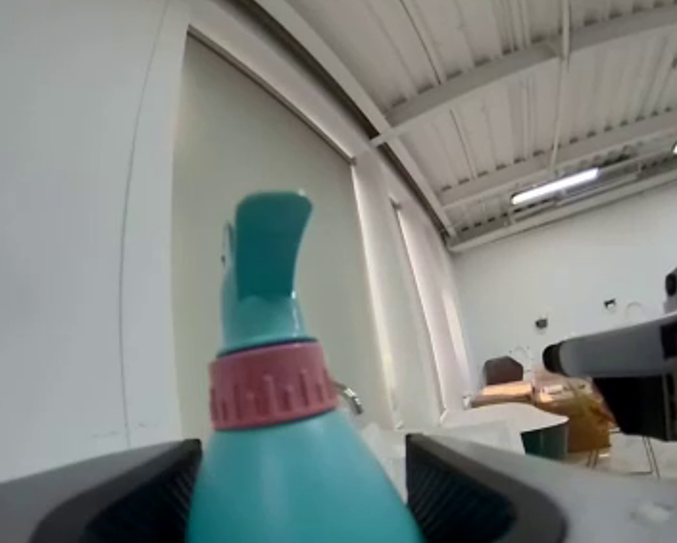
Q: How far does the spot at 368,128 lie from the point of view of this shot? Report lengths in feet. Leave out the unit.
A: 6.9
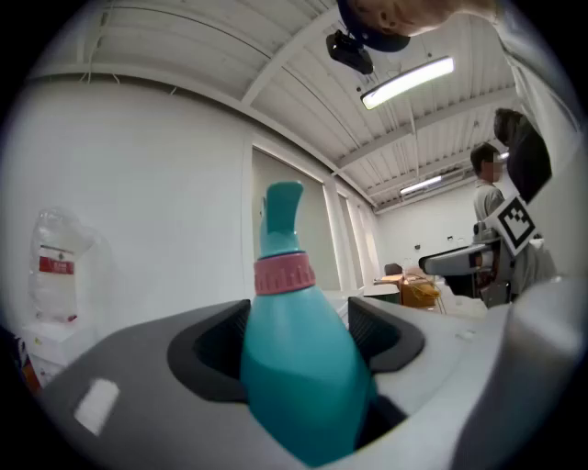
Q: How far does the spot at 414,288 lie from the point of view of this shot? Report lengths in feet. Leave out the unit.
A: 4.7
